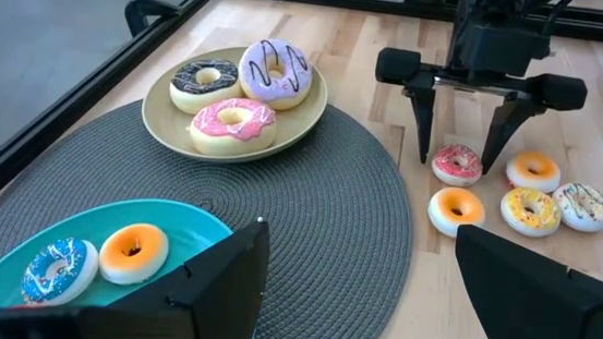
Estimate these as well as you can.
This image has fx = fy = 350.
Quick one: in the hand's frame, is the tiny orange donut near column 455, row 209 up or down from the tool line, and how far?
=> down 3.2 inches
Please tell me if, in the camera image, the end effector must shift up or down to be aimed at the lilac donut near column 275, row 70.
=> up
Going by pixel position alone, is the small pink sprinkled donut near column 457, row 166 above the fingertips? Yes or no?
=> yes
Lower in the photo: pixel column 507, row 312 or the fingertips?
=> pixel column 507, row 312
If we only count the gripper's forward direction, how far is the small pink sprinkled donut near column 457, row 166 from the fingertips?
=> 8.9 inches
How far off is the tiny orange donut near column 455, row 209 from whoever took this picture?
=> 12.5 inches
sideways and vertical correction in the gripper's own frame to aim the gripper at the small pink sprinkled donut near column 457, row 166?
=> right 4.2 inches; down 2.0 inches
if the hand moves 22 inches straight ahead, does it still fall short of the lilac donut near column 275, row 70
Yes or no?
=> no
